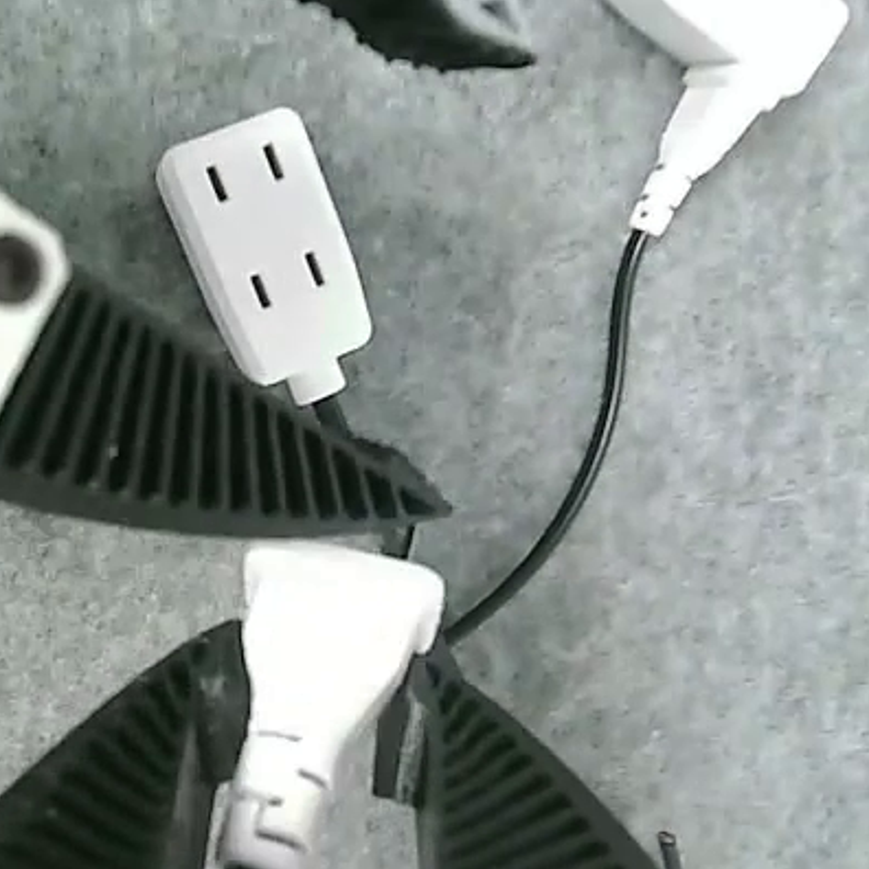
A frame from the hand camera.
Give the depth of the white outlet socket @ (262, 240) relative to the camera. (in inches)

7.7

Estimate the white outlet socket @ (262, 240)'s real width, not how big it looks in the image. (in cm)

3.1

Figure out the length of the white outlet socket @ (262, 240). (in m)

0.057

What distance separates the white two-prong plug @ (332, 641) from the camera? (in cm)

11.5

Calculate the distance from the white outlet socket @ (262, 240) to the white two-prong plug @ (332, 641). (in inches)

4.3

